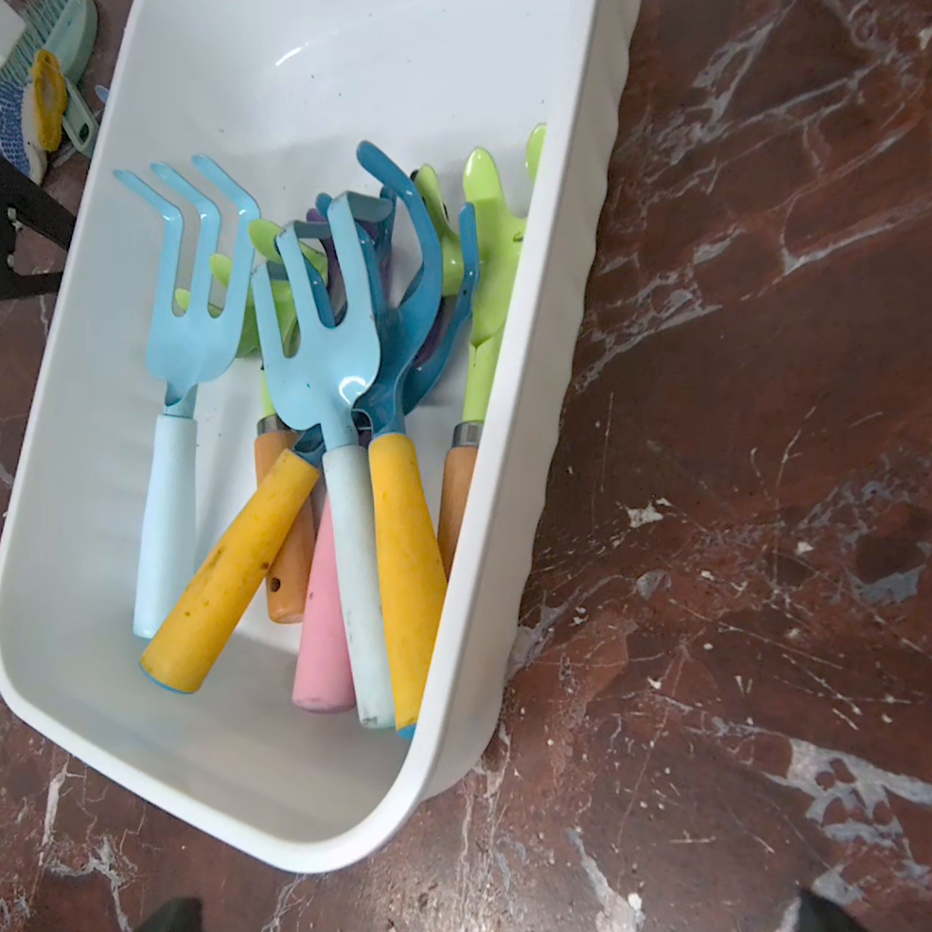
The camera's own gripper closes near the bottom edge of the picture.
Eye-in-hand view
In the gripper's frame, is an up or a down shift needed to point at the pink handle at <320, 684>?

For pointing at the pink handle at <320, 684>, the required vertical shift in the tool frame is down.

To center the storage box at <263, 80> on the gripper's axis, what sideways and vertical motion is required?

In gripper coordinates, pointing the fingers straight at the storage box at <263, 80> calls for a shift of 12.7 centimetres to the left and 15.1 centimetres up.

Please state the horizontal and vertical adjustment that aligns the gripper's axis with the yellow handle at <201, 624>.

Shift 11.7 centimetres to the left and 4.6 centimetres down.

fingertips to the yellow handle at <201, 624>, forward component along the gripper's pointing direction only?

About 15.2 centimetres, forward only.

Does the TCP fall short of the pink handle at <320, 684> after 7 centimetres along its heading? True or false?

True.

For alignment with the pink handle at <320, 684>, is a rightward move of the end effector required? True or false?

False.

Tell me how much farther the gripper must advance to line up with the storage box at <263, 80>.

Approximately 35.2 centimetres.

